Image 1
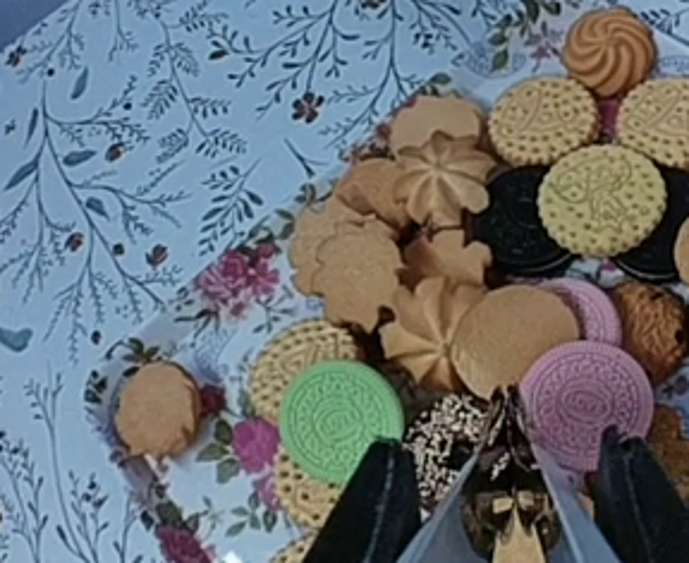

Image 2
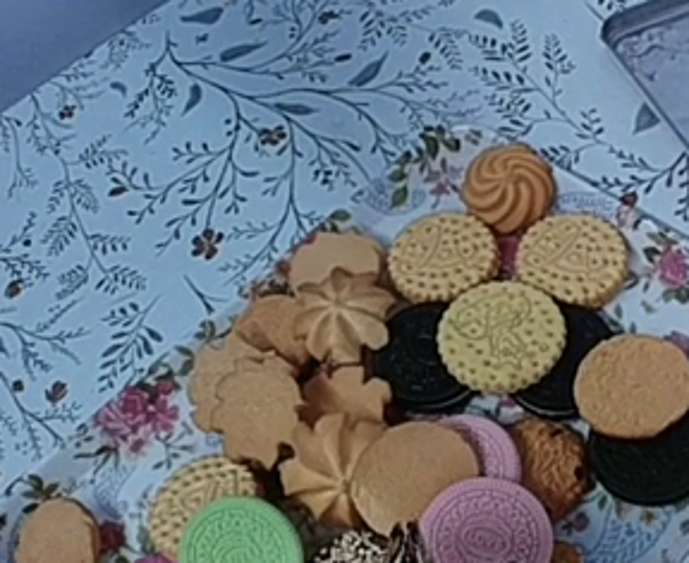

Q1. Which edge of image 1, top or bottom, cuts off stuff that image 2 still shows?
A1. Top.

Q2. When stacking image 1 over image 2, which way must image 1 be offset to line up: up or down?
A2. Down.

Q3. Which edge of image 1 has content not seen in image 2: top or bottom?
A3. Bottom.

